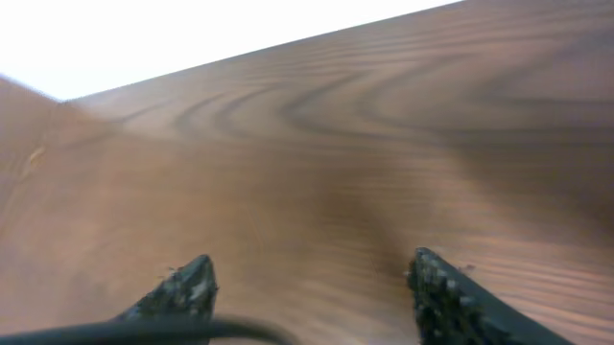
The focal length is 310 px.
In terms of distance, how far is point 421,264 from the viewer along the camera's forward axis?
0.088 meters

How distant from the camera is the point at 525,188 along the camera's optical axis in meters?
0.218

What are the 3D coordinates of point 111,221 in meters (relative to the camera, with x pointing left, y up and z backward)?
(0.290, -0.077, -0.467)

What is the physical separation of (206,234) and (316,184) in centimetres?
14.7

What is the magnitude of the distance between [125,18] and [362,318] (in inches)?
18.50

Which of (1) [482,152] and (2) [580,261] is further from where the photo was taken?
(1) [482,152]

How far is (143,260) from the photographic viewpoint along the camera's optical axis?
1.312 ft

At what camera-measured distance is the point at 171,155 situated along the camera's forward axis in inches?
17.49

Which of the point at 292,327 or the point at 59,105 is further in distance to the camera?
the point at 59,105

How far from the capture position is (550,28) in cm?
24.4

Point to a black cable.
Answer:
(144, 330)

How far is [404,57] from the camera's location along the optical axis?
0.303 m

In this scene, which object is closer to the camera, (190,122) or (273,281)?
(273,281)

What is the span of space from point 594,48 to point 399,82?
0.459 ft

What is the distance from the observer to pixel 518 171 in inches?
8.78

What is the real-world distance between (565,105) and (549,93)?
15 millimetres

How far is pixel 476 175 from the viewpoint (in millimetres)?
236

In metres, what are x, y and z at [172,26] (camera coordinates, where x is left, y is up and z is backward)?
(0.177, 0.194, -0.415)
